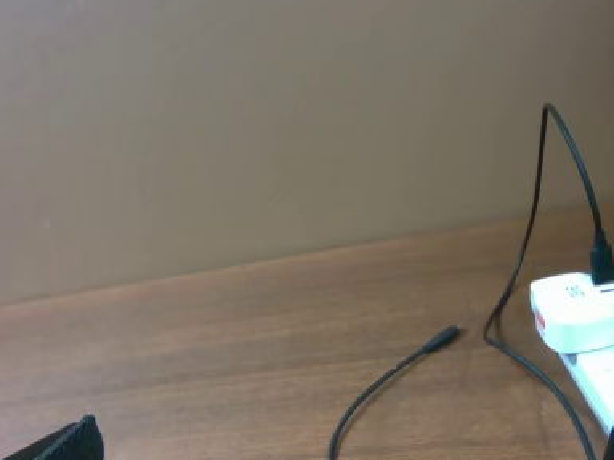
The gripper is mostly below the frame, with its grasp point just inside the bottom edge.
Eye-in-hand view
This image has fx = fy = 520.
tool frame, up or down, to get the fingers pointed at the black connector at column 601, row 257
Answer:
In the tool frame, pointing straight at the black connector at column 601, row 257 requires the gripper to move down.
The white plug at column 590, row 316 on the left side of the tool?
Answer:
no
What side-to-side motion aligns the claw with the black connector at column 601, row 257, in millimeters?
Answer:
The side offset from the fingertips to the black connector at column 601, row 257 works out to 162 millimeters right.
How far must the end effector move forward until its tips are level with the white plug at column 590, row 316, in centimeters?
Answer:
Depth-wise, along the approach, the white plug at column 590, row 316 lies in front of the fingers by 21.4 centimeters.
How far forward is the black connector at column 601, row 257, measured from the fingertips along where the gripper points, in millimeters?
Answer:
In the gripper's forward direction, the gap from the tips to the black connector at column 601, row 257 measures 239 millimeters.
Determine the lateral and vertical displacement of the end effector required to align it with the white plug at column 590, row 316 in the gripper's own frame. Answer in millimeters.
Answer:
The in-plane displacement from the gripper axis to the white plug at column 590, row 316 amounts to 150 millimeters right and 99 millimeters down.
